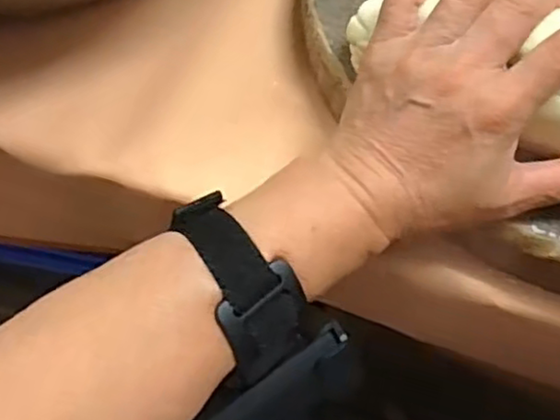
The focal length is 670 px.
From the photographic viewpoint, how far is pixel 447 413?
3.258 ft

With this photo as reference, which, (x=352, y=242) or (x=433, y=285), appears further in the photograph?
(x=433, y=285)

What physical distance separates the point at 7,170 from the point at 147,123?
1.724 ft

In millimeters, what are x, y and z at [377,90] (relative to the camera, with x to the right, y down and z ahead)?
(44, -54, 298)

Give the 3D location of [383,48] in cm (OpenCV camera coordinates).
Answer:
(4.7, -7.4, 29.9)

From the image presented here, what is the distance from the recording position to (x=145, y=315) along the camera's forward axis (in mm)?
249

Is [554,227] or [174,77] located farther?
[174,77]

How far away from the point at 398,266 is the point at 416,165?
0.08 meters

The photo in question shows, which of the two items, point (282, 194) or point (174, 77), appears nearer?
point (282, 194)

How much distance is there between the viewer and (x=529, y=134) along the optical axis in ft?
0.98

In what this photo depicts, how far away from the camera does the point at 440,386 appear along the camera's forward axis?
1.00m

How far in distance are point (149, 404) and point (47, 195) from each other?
66.9 cm

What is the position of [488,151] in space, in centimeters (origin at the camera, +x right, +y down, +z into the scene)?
(8.7, -2.5, 28.1)

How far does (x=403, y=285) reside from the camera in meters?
0.35

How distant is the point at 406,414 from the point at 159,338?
825 mm

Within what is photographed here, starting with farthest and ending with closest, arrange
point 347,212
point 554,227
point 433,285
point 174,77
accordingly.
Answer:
1. point 174,77
2. point 433,285
3. point 554,227
4. point 347,212

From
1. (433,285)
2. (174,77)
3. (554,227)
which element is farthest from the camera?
(174,77)

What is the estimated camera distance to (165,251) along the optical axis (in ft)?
0.87

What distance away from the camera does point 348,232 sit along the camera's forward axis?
0.929ft

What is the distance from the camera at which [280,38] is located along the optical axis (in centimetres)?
40.7

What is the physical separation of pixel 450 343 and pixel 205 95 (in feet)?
0.63

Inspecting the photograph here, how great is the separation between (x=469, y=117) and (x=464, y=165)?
0.82 inches

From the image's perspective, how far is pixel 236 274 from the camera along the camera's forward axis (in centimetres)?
26.6
